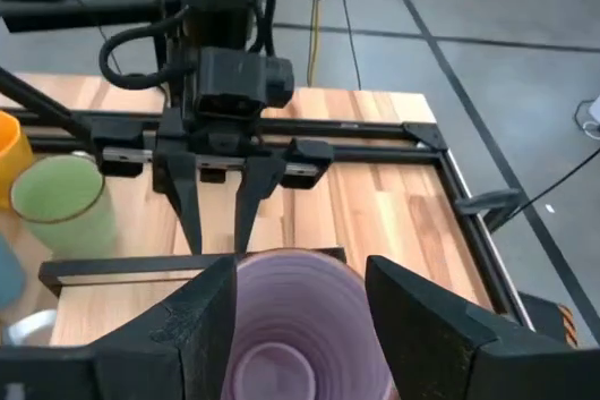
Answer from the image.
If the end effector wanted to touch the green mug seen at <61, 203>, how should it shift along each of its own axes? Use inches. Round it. The gripper should go 9 in left, 3 in down and 11 in forward.
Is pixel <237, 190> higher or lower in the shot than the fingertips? In the shot, pixel <237, 190> appears higher than the fingertips.
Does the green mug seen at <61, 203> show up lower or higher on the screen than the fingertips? The green mug seen at <61, 203> is higher in the image.
